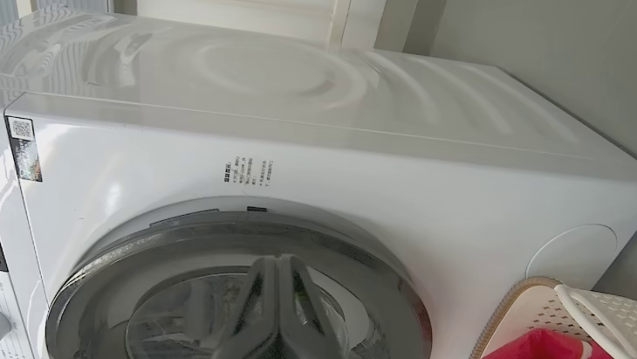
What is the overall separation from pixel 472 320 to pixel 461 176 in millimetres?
233

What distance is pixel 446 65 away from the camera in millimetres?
845

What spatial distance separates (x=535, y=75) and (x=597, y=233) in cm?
35.9

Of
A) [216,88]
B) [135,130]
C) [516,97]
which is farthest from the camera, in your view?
[516,97]

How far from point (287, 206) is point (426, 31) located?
3.056 feet

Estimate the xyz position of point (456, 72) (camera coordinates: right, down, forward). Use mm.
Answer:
(233, -183, 810)

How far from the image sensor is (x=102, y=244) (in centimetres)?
45.8

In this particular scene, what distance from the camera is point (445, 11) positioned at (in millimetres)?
1210

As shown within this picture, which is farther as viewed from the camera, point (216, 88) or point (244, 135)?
point (216, 88)

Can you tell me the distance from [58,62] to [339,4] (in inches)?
36.83

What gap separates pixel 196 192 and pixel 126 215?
3.41 inches

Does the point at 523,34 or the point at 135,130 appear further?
the point at 523,34

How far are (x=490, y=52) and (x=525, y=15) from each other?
0.359 ft

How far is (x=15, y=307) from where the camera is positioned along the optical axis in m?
0.559

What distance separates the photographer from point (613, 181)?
0.508m

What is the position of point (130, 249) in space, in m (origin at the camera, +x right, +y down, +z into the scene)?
(-0.202, 0.073, 0.437)

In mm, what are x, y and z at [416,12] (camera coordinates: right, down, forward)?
(246, -429, 1222)

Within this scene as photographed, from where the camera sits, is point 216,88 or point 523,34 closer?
point 216,88

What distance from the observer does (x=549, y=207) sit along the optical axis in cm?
51.6

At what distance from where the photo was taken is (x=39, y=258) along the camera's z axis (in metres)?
0.482

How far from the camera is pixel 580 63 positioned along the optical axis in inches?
27.99

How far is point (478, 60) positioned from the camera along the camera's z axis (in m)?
1.006

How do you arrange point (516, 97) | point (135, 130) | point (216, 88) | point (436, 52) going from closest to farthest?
1. point (135, 130)
2. point (216, 88)
3. point (516, 97)
4. point (436, 52)
